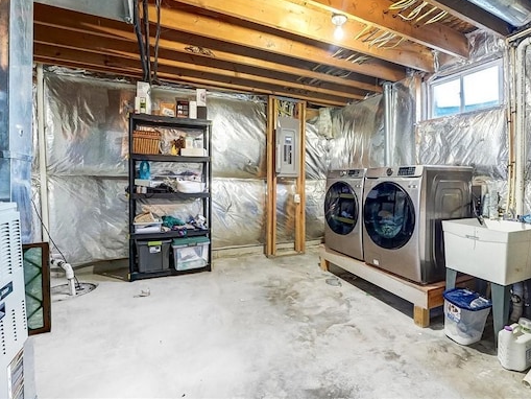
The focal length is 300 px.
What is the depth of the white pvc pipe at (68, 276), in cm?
275.6
